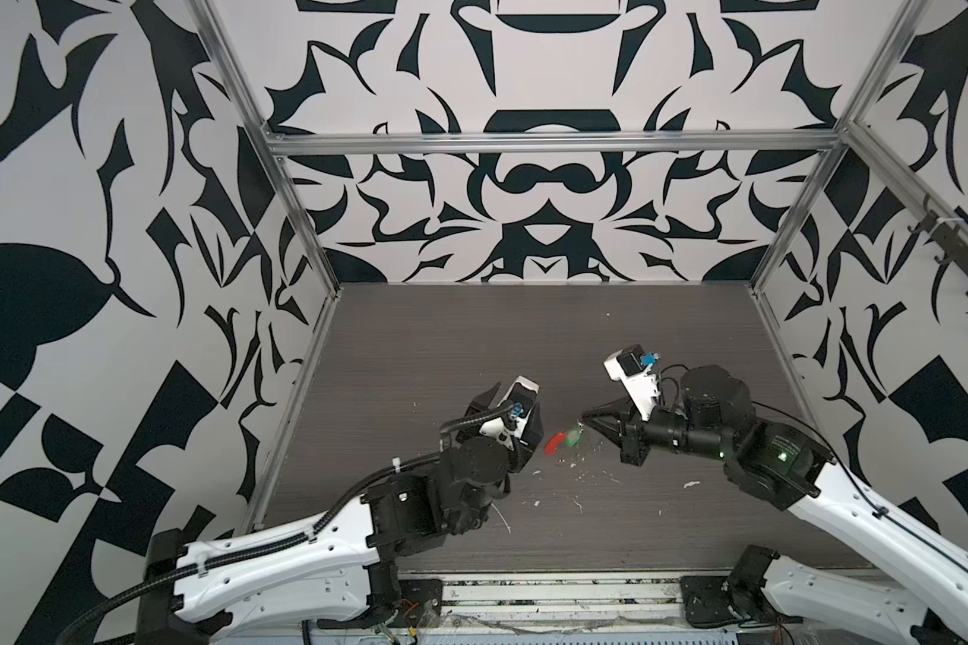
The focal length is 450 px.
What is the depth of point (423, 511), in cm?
49.9
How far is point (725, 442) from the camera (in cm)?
50.2
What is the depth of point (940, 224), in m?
0.697
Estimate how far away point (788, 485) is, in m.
0.468
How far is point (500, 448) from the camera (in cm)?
49.3
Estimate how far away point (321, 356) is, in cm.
111.7
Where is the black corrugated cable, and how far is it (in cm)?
(305, 642), 71.2 cm
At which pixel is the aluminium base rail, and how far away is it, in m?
(469, 601), 0.763 m
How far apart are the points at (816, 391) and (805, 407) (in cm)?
5.1
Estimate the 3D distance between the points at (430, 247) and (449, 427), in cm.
83.3
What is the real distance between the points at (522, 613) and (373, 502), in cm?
40.9
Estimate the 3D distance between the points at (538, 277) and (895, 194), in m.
0.781
